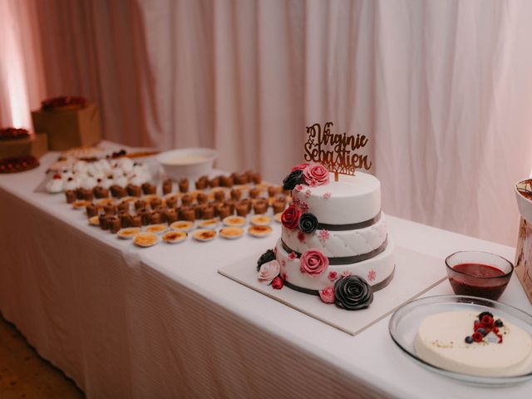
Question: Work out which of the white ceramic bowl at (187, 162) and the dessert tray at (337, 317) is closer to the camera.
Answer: The dessert tray.

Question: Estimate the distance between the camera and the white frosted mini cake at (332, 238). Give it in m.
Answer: 1.7 meters.

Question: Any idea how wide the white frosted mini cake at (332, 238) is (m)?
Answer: 0.3 meters.

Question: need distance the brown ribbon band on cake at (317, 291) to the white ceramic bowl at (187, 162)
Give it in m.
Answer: 1.1 meters.

